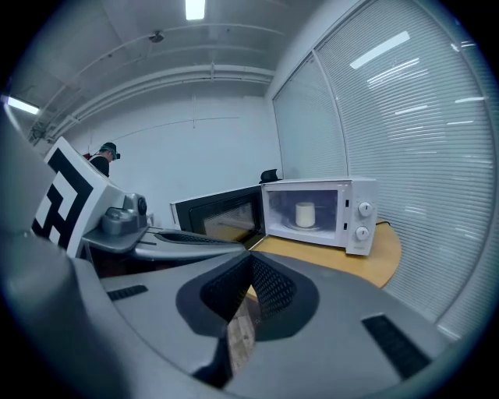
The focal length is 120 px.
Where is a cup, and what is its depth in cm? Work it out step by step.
Pixel: (305, 213)
Opposite edges: (295, 215), (315, 215)
Size in pixels = 315 − 295 = 20 px
Physical size ≈ 8.6 cm
Depth = focal length × physical size ÷ size in pixels = 120 × 8.6 ÷ 20 = 51.6 cm
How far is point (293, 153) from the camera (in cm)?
163.2
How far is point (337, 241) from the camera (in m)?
0.36
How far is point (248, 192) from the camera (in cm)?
44.8
